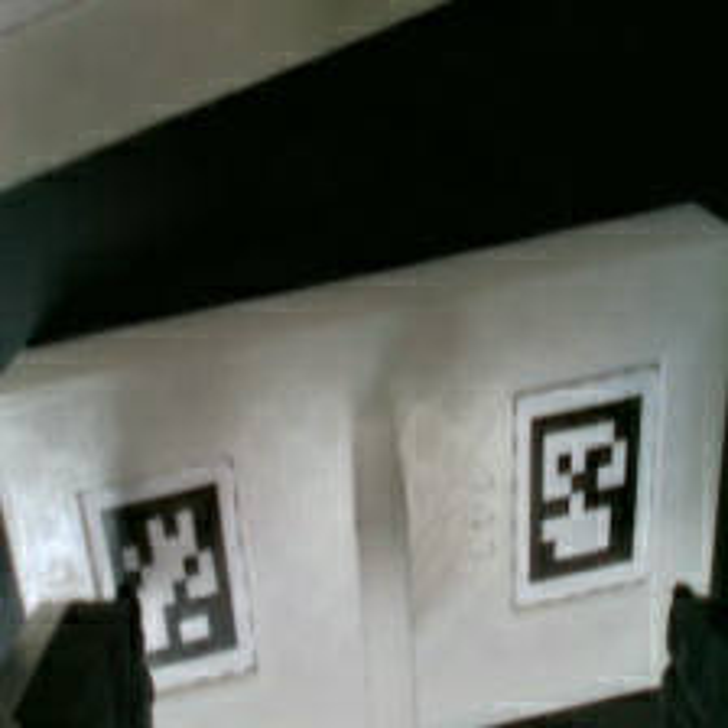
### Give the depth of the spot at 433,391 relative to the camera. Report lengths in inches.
about 3.4 inches

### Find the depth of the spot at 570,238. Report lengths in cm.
about 9.1 centimeters

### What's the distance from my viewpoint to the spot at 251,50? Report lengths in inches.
about 2.9 inches

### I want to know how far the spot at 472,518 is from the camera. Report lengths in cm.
about 9.2 centimeters

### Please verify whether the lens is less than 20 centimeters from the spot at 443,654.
yes

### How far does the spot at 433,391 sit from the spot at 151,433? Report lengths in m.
about 0.047 meters

